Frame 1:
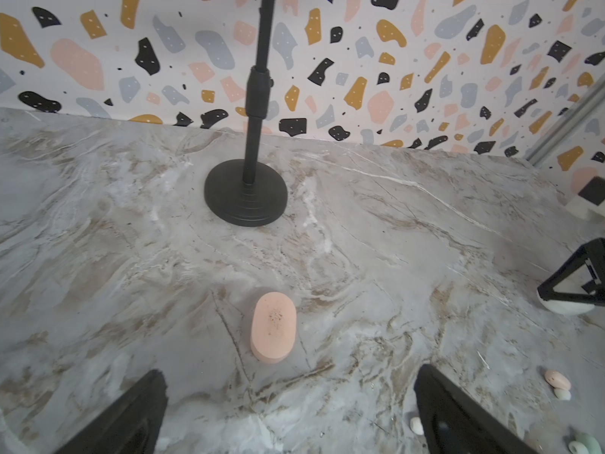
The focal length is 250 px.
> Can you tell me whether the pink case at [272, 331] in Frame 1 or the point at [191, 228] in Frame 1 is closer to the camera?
The pink case at [272, 331] in Frame 1.
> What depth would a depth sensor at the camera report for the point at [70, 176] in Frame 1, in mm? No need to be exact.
301 mm.
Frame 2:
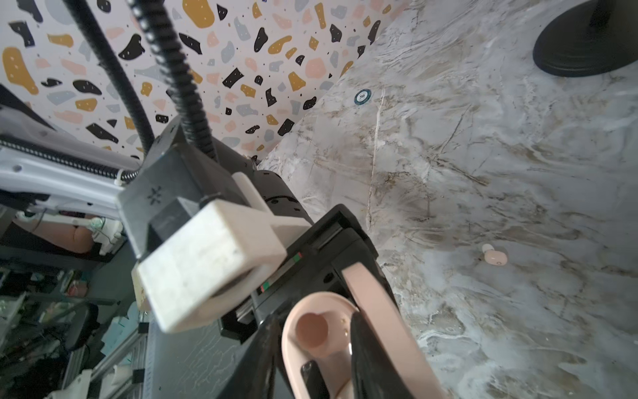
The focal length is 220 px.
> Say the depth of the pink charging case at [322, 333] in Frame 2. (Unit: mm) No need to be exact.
94 mm.
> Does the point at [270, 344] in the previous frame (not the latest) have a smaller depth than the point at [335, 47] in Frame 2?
Yes.
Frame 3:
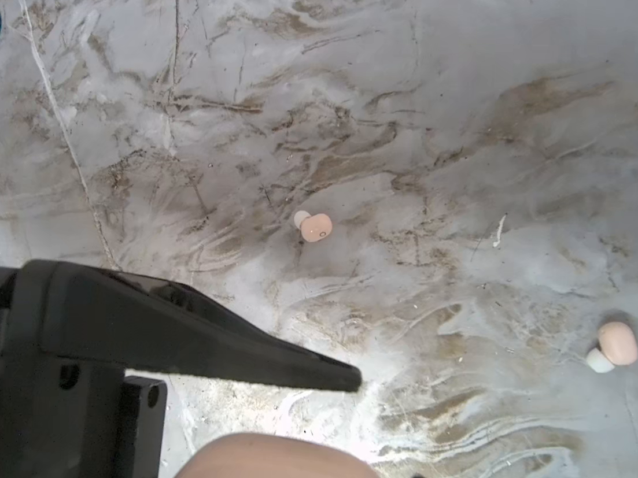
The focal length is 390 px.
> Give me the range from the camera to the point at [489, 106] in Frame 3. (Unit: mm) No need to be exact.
257 mm.
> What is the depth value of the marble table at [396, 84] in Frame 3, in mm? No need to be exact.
272 mm.
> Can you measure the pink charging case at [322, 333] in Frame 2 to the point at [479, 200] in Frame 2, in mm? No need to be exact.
312 mm.
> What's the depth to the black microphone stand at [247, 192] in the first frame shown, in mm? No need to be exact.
336 mm.
